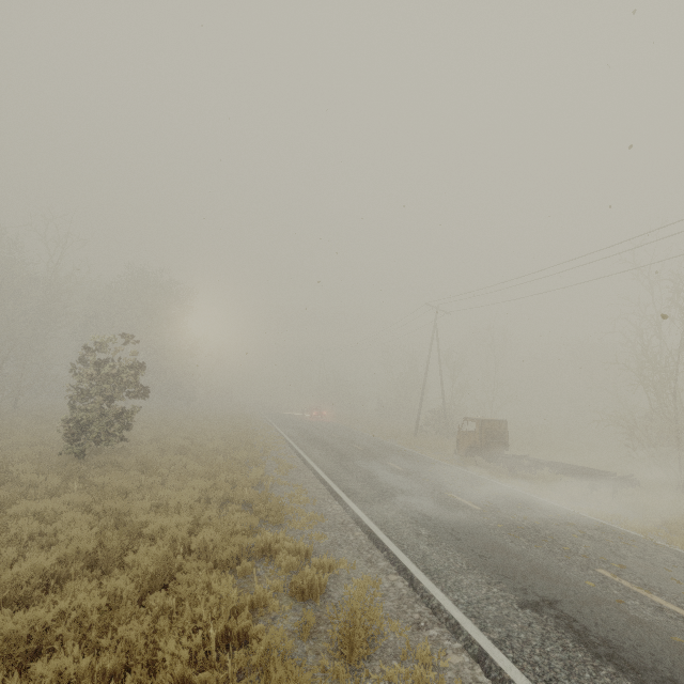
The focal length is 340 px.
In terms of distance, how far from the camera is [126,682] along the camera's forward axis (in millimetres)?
3732

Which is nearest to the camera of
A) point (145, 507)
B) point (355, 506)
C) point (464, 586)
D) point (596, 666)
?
point (596, 666)

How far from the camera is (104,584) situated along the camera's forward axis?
17.0ft

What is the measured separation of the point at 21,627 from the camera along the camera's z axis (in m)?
4.12

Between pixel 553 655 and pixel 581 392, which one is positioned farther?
pixel 581 392

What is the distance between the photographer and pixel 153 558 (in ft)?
19.1

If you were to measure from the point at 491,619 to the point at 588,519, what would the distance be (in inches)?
286

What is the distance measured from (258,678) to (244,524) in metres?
3.94

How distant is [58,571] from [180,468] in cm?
693

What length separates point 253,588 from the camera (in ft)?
19.0

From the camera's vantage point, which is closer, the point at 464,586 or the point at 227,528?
the point at 464,586

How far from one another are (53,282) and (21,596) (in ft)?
93.7

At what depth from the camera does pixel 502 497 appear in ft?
38.4

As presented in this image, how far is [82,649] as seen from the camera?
420 cm

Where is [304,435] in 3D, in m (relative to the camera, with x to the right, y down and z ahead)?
(-2.68, 6.61, 24.17)

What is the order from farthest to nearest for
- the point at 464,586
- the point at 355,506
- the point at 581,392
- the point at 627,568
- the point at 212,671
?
the point at 581,392 → the point at 355,506 → the point at 627,568 → the point at 464,586 → the point at 212,671

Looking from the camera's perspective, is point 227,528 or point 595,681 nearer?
point 595,681

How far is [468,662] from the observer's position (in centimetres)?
445

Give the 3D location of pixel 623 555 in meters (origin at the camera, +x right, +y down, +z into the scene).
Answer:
(6.26, 4.74, 7.61)

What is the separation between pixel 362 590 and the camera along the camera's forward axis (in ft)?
19.4

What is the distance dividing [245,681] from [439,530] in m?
5.89
